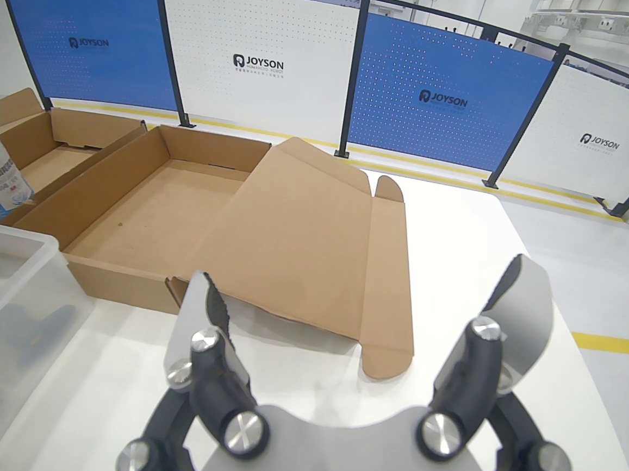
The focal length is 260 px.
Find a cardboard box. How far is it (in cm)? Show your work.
Position in the image: (296, 238)
Edges: (72, 181), (409, 279)
Apparent size = √((409 - 72)² + (279 - 181)²) = 351 px
True size ≈ 48.3 cm
Depth = focal length × true size / apparent size = 260 × 48.3 / 351 = 35.8 cm
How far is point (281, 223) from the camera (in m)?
0.346
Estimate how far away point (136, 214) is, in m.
0.380
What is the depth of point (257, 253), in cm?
30.0
